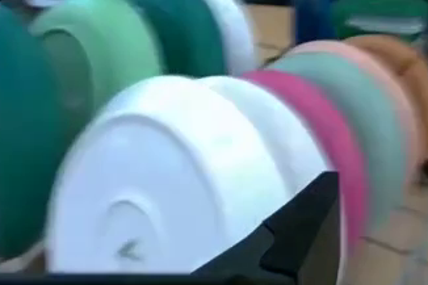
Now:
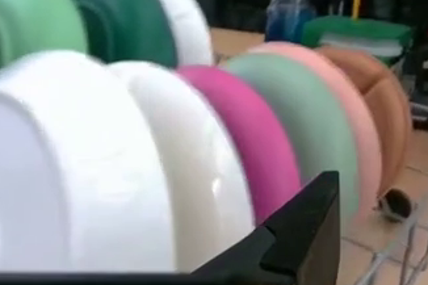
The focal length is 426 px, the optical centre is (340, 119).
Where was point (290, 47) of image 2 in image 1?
[334, 44]
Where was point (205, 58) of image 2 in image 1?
[248, 48]
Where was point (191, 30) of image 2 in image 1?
[233, 23]
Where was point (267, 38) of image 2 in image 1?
[294, 20]
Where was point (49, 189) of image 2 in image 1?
[200, 190]
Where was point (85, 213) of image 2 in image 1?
[233, 206]
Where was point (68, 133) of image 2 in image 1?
[209, 148]
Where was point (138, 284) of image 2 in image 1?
on the gripper
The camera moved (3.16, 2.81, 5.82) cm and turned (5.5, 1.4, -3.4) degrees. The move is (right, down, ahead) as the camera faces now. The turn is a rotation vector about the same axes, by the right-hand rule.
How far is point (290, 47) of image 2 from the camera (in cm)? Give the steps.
Same point in image 1: (334, 44)
Lens distortion: small
Without the rotation = (334, 44) rotated by (-5.5, -1.4, 3.4) degrees = (327, 85)
Shift in y = 85 − 47 = 38 px
Pixels from centre = 85 − 119 = -34 px
Depth = (focal length × move down − pixels from centre × move ahead) ÷ shift = (426 × 2.81 − (-34) × 5.82) ÷ 38 = (1197.06 − (-197.88)) ÷ 38 = 1394.94 ÷ 38 = 36.7 cm
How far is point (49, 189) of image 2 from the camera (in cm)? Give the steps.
Same point in image 1: (200, 190)
Lens distortion: too large to triangulate
Depth ≈ 17.0 cm
